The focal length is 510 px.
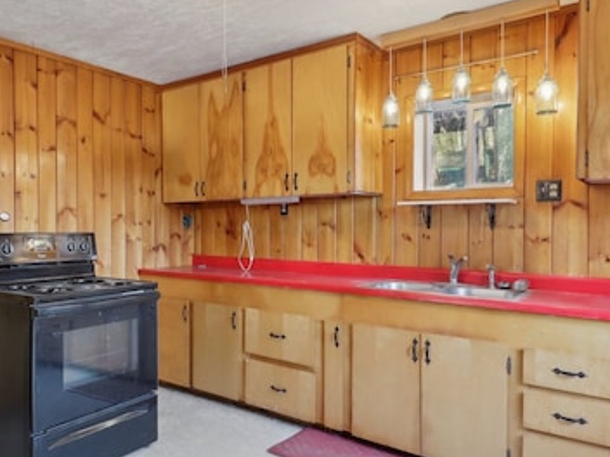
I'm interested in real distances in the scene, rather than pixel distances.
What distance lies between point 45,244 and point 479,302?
236 cm

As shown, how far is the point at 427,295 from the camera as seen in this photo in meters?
2.68

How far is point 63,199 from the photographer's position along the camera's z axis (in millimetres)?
3326

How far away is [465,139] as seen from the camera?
10.6 ft

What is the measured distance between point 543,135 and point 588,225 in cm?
53

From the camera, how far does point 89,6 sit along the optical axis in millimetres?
2557

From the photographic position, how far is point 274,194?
11.5 ft

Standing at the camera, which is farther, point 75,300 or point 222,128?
point 222,128

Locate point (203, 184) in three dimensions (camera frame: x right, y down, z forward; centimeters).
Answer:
(-80, -34, 387)

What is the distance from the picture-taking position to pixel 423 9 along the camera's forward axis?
2862 mm

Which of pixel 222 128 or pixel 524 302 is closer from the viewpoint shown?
pixel 524 302

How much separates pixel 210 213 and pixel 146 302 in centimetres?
161

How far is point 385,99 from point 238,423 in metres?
2.21

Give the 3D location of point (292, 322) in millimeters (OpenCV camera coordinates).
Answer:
(-95, 578, 3117)

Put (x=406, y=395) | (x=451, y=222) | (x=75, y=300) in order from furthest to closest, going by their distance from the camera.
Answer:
(x=451, y=222)
(x=406, y=395)
(x=75, y=300)

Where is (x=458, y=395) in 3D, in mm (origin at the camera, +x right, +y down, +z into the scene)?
(721, 809, 2576)

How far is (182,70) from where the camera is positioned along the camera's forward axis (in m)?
3.76

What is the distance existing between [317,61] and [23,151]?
1.98 meters

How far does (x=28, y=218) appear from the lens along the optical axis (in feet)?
10.2

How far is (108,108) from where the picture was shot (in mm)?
3669

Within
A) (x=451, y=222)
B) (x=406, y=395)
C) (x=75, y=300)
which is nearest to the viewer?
(x=75, y=300)

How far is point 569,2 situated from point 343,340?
210 centimetres

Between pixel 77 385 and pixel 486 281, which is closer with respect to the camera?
pixel 77 385
